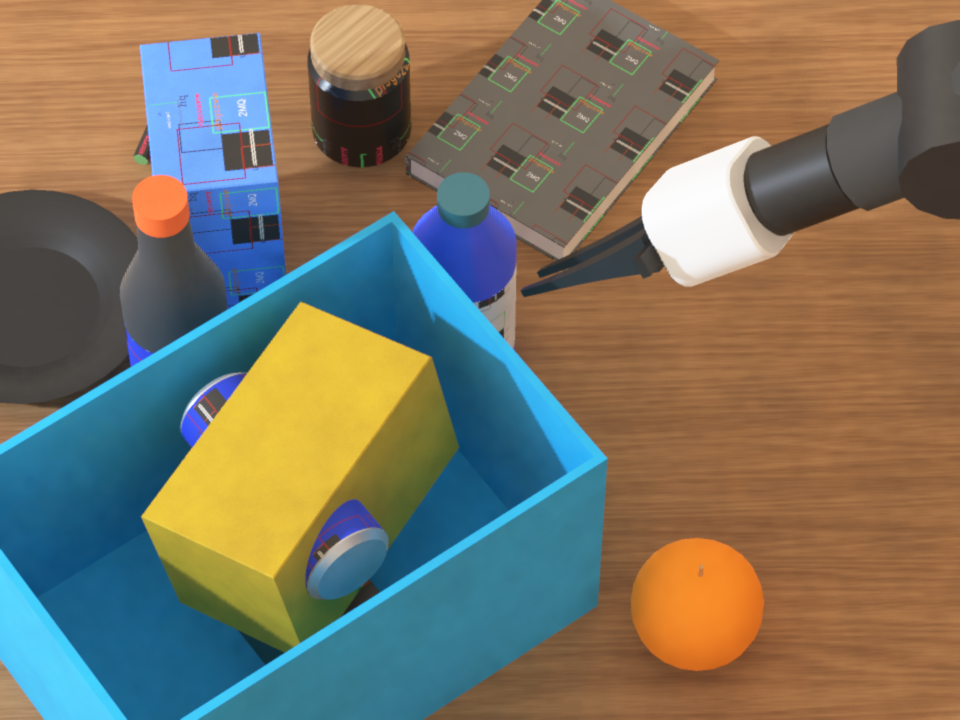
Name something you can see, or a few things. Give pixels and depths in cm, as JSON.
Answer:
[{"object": "jar", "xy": [359, 86], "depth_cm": 207.7}]

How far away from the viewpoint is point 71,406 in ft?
6.102

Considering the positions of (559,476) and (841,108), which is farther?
(841,108)

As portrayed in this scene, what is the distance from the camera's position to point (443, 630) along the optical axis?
1.874 meters

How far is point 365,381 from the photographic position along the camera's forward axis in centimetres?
186.3

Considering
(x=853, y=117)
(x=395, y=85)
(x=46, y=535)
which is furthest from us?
(x=395, y=85)

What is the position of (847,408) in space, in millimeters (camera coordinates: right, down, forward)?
(222, 29, 2059)

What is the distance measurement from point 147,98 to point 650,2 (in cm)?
40.8

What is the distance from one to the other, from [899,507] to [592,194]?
0.277 meters

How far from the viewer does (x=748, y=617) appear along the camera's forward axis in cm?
192.3

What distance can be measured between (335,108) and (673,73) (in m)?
0.224

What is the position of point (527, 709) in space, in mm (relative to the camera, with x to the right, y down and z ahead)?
(27, 200, 1952)

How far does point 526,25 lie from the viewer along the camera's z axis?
218.5 cm

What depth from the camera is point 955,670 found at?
196.5 centimetres

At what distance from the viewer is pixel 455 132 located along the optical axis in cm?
214.1

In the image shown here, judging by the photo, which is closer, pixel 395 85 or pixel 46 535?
pixel 46 535

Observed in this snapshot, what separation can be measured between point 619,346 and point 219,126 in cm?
29.6

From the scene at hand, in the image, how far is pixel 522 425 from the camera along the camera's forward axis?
1917mm
